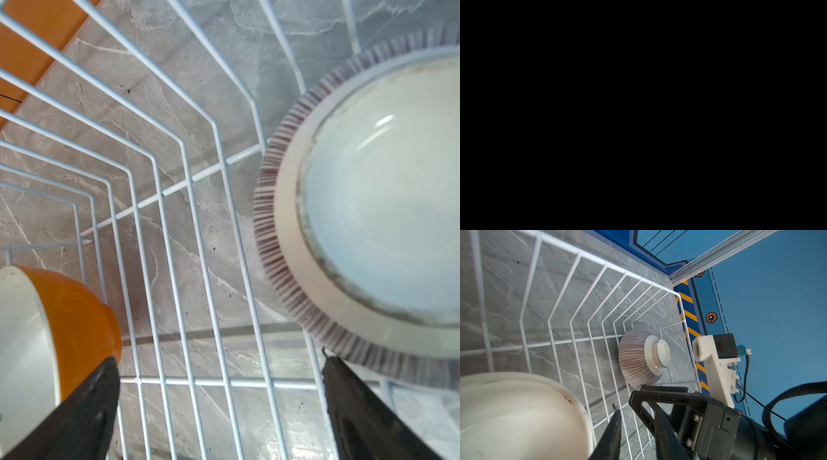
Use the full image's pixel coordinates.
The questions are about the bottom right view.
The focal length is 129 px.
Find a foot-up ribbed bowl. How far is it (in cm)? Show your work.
Location: (634, 359)
Opposite edges: (618, 359), (670, 359)
Size in the image = 670 - 618 = 52 px
Physical size ≈ 9.2 cm
Depth = focal length × physical size / size in the image = 129 × 9.2 / 52 = 22.8 cm
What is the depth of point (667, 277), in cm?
58.5
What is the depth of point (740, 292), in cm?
49.2
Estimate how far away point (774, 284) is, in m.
0.44
